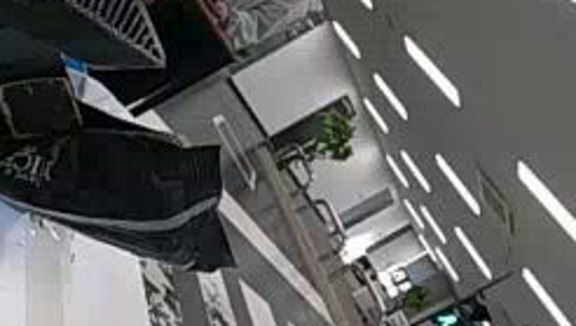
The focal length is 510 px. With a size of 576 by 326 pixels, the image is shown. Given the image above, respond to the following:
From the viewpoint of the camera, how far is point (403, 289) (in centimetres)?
756.6

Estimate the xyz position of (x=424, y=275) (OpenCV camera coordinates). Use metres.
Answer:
(2.142, 1.752, 7.640)

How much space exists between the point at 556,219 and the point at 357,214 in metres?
3.776

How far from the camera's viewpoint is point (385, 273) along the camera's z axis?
7.730 metres

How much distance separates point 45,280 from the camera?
1.777 ft

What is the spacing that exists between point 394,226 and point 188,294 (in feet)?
18.028

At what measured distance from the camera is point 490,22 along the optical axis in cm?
388.7

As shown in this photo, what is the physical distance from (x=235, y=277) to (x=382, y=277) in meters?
4.300

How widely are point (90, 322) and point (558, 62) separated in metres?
3.457

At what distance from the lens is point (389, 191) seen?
8.001 metres

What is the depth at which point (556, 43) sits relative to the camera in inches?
125.02

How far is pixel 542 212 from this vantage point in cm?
473.6

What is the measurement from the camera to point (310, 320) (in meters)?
5.670

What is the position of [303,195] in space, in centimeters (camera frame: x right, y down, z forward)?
(26.3, 52.5, 806.2)

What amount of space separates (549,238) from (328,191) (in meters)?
3.668

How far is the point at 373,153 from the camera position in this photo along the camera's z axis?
26.137ft

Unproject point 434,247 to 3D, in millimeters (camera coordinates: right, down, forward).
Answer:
(2323, 1332, 7775)

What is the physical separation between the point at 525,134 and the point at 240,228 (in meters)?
2.781
